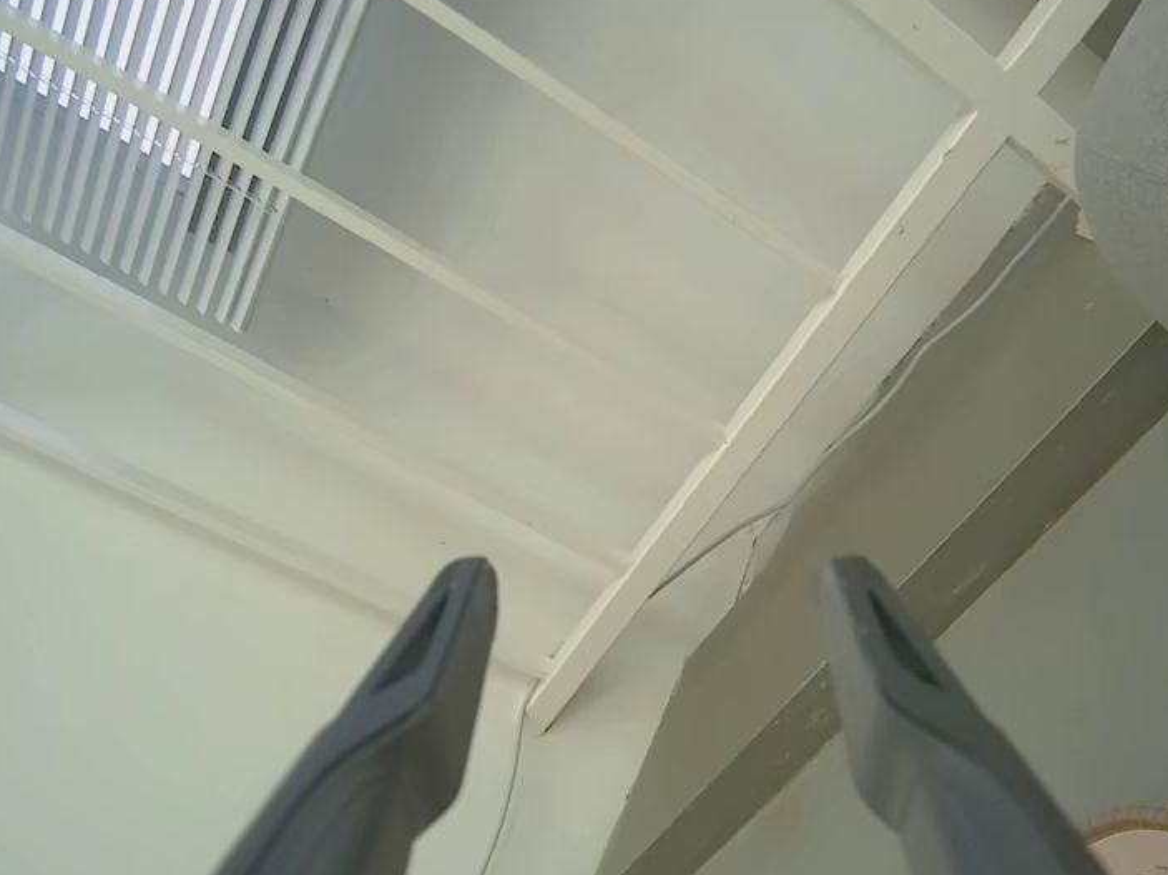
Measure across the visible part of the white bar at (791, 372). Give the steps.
Real size ≈ 81.6 cm
Endpoints: (529, 713), (986, 121)
Size in the image = sqrt((986 - 529)^2 + (713 - 121)^2) = 748 px
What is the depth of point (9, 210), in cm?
89.1
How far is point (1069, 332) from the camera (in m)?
0.737
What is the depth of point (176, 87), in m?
0.806
